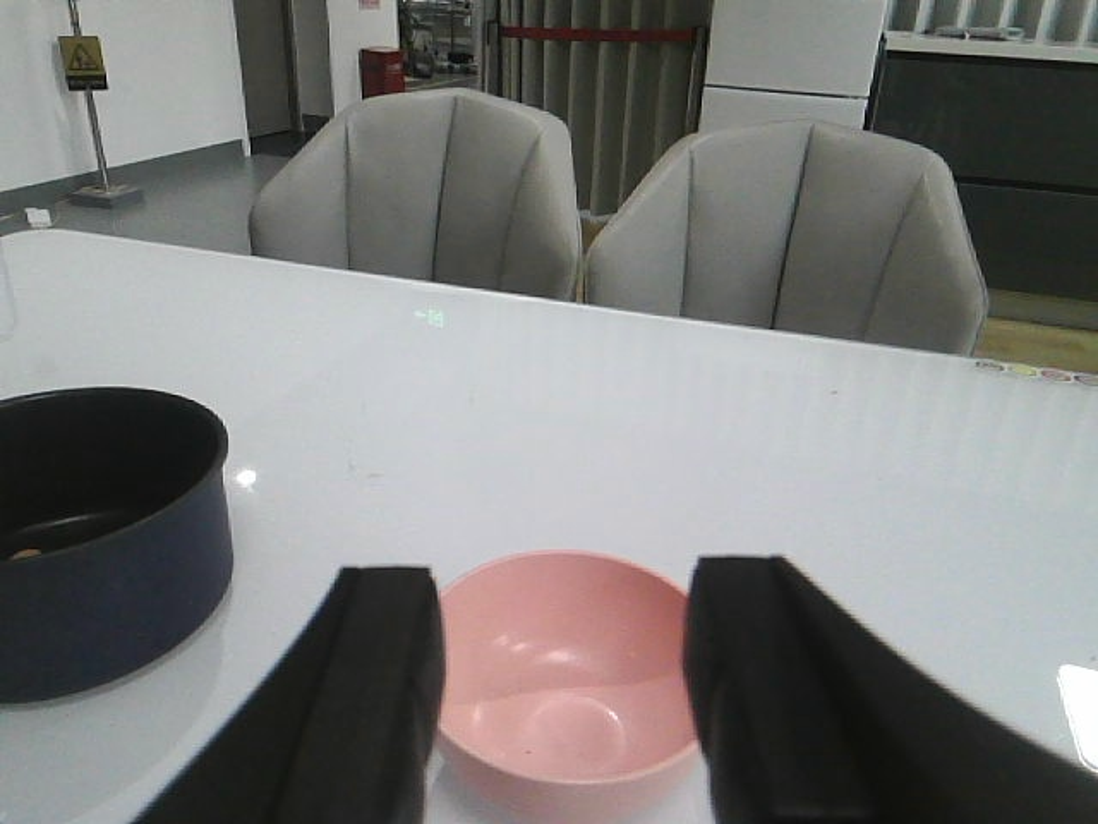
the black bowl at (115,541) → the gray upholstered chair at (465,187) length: 92 centimeters.
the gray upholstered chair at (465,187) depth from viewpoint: 122 centimeters.
